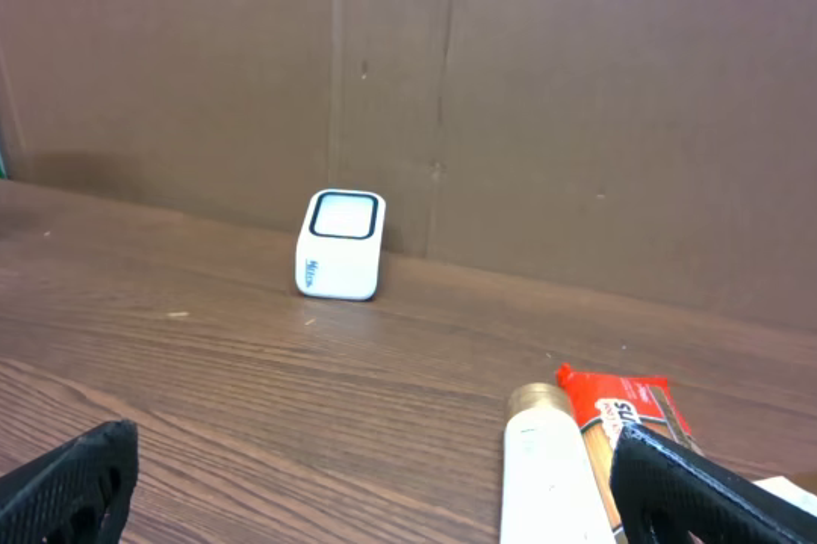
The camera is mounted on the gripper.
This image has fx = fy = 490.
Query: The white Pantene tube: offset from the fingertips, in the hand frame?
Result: Right by 3.7 in, down by 5.8 in and forward by 4.2 in
